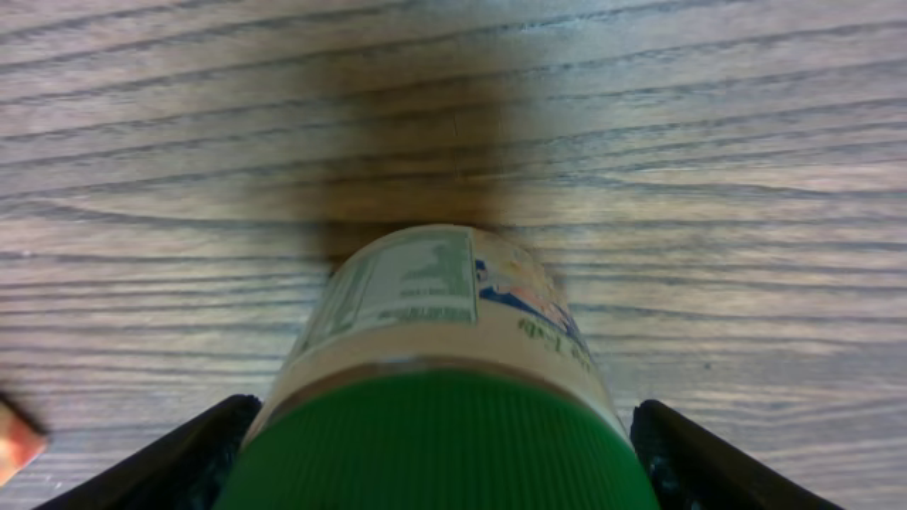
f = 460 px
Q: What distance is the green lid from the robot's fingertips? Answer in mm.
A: 40mm away.
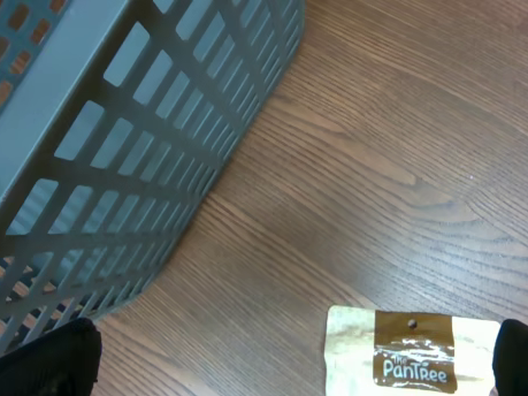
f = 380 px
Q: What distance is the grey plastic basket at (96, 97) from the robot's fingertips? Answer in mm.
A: 119mm away.
